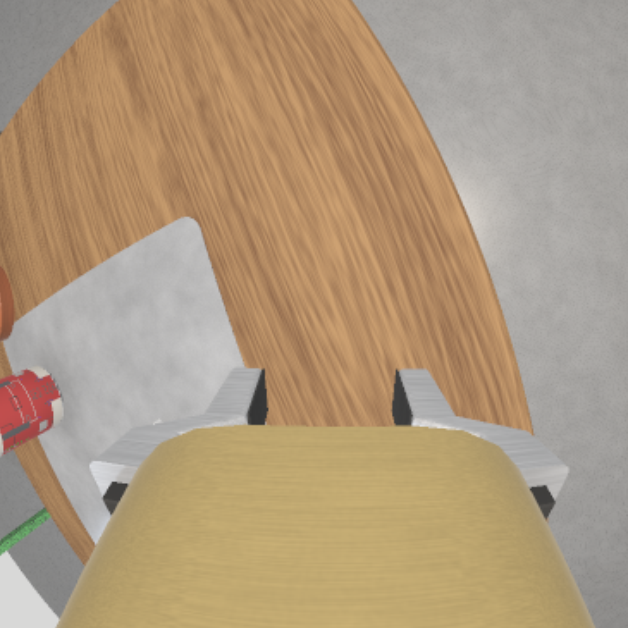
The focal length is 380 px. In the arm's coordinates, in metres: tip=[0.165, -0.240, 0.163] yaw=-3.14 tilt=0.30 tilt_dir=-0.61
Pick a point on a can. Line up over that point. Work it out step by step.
Can: pixel (0, 417)
Where the gripper would land: (376, 321)
Offset right in the image ~ -0.298 m
Offset up in the image ~ -0.082 m
Image right, in the arm's axes = (cos(yaw), sin(yaw)) = (cos(-3.14), sin(-3.14)) = (-1.000, -0.002)
Image up, in the arm's axes = (-sin(yaw), cos(yaw)) = (0.002, -1.000)
Move = offset right * image right + offset up * image up = -0.298 * (-1.000, -0.002) + (-0.082) * (0.002, -1.000) = (0.298, 0.083) m
Target = tip + move = (0.165, -0.240) + (0.298, 0.083) = (0.463, -0.157) m
Length of the move = sqrt(0.298**2 + 0.083**2) = 0.309 m
Lined up already (within 0.02 m)? 0.309 >= 0.02, so no
